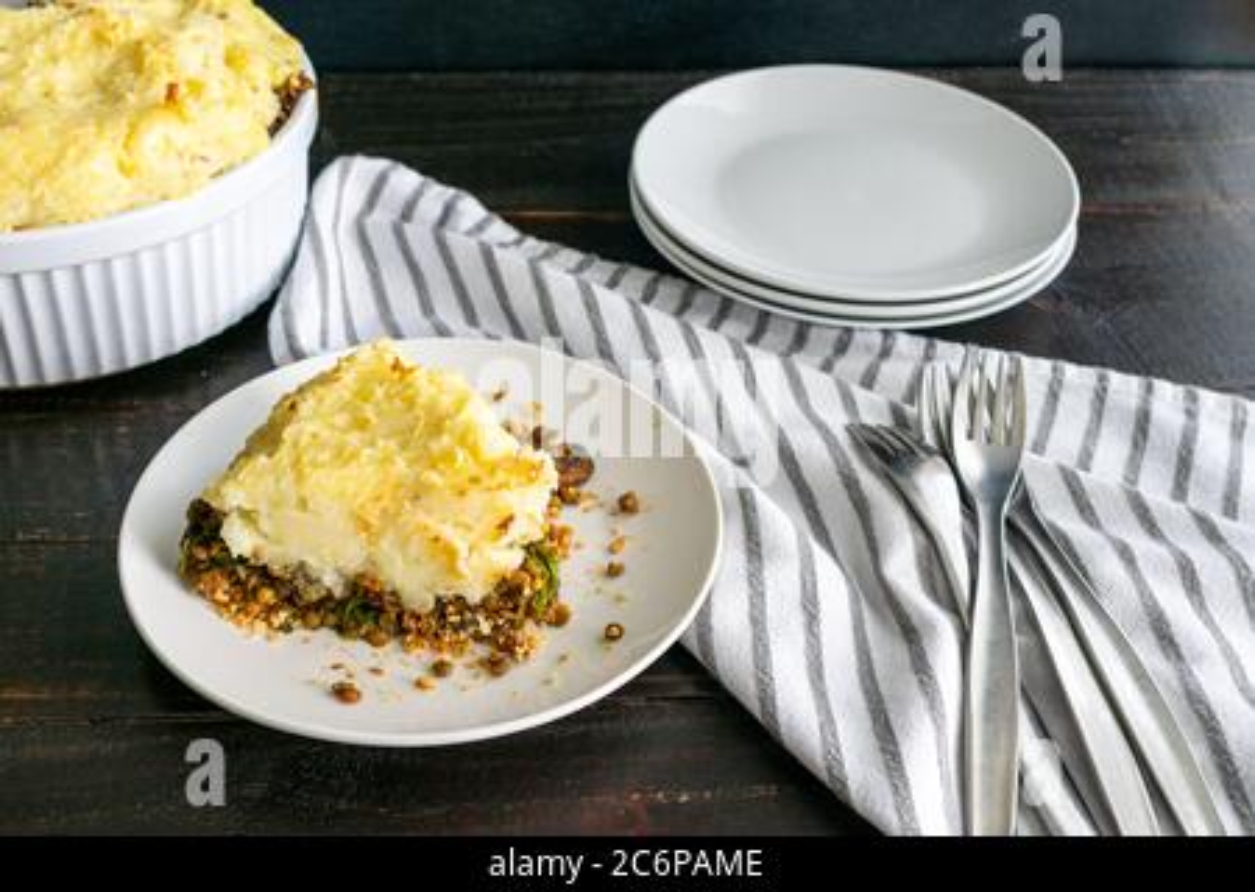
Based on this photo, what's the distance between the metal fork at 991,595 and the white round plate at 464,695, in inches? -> 7.6
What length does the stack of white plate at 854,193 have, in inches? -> 7.7
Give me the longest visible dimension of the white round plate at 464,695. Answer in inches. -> 8.1
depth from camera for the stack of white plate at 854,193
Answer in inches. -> 47.6
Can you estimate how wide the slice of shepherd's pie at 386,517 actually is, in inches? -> 5.1
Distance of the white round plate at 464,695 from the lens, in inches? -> 35.9
